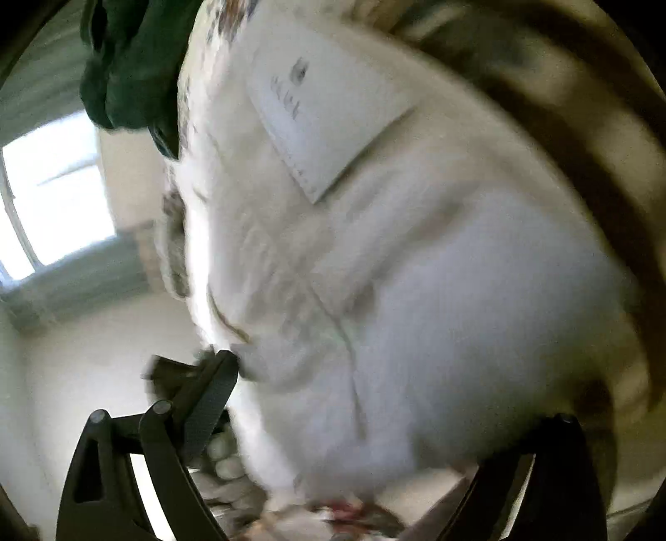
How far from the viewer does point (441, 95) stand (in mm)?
48

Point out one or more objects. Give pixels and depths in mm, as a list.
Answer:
- stitched back pocket (329, 120): 79 mm

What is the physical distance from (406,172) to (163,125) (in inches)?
41.59

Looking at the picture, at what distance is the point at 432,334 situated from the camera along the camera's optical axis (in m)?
0.065

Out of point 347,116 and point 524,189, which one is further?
point 347,116

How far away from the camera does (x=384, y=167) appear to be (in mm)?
68

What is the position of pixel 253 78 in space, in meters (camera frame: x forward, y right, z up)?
(0.114, -0.048, 0.124)

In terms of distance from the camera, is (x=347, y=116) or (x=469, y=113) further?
(x=347, y=116)

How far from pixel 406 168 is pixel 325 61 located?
0.058 metres

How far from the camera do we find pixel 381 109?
62mm

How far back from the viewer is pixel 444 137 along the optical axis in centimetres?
5.3

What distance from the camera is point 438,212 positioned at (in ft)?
0.195

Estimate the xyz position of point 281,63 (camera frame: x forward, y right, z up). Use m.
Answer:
(0.091, -0.025, 0.108)

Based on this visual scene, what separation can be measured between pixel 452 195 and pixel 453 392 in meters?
0.053

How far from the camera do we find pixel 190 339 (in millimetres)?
2209

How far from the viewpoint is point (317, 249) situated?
0.312 ft
